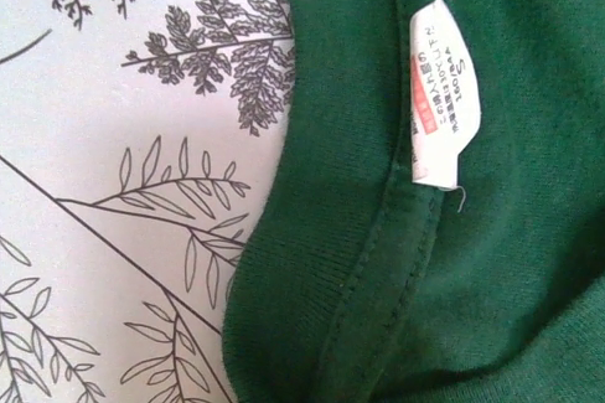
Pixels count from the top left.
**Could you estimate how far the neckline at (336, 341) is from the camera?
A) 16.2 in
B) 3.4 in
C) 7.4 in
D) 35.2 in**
B

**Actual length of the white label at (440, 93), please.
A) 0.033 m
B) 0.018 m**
A

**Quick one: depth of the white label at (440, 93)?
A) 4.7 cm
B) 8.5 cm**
B

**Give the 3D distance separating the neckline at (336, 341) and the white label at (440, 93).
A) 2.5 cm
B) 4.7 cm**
B

